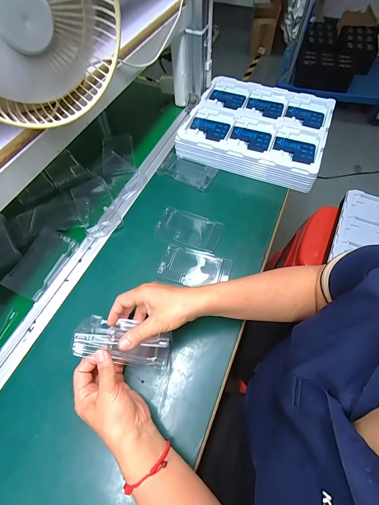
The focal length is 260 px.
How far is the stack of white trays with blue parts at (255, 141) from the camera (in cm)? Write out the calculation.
Edge pixels: (177, 130), (320, 165)
Physical size ≈ 36.1 cm
Apparent size = √((320 − 177)² + (165 − 130)²) = 147 px
Distance from the camera = focal length × physical size ÷ apparent size = 260 × 36.1 ÷ 147 = 63.9 cm
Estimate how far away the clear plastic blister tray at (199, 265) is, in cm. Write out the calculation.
Edge pixels: (160, 262), (228, 278)
Physical size ≈ 13.0 cm
Apparent size = √((228 − 160)² + (278 − 262)²) = 70 px
Distance from the camera = focal length × physical size ÷ apparent size = 260 × 13.0 ÷ 70 = 48.3 cm
